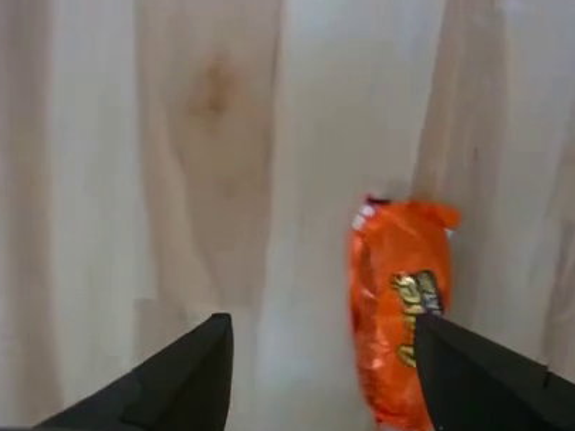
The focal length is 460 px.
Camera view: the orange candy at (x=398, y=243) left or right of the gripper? right
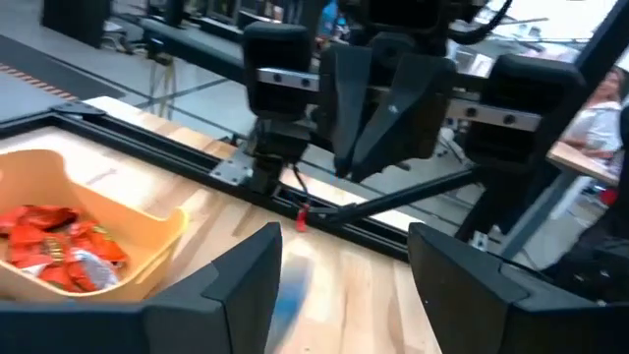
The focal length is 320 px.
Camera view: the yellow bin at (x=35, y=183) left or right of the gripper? left
